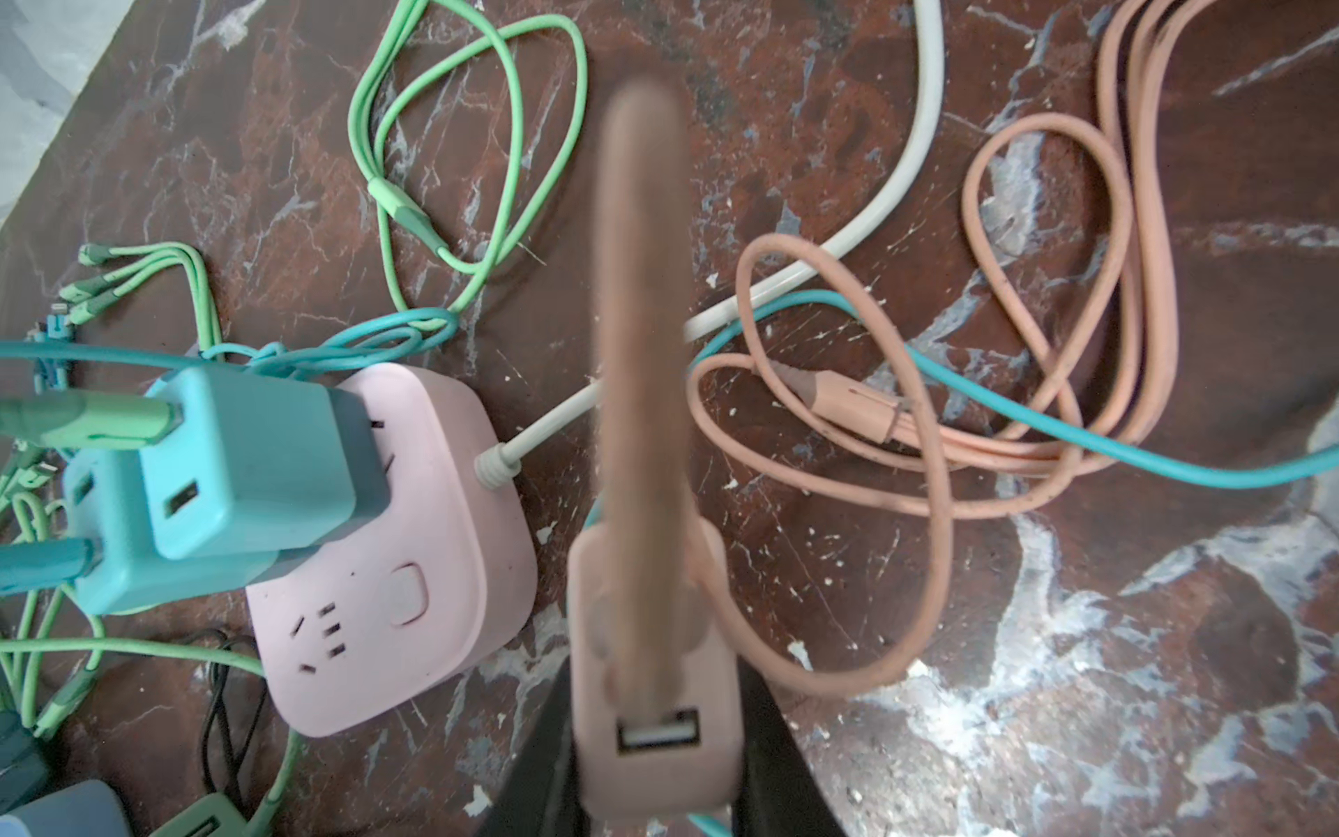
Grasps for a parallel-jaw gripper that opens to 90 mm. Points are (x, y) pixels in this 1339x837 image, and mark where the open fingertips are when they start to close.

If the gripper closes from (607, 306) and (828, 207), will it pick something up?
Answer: No

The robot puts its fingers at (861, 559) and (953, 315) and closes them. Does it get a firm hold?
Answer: Yes

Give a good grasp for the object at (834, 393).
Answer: [[840, 451], [959, 400]]

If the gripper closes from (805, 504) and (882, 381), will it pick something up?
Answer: No

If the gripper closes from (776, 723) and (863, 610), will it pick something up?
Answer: Yes

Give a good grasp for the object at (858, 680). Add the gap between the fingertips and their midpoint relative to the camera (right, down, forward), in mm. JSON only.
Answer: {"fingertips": [[778, 714], [858, 620]], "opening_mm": 31, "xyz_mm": [39, 61, 121]}

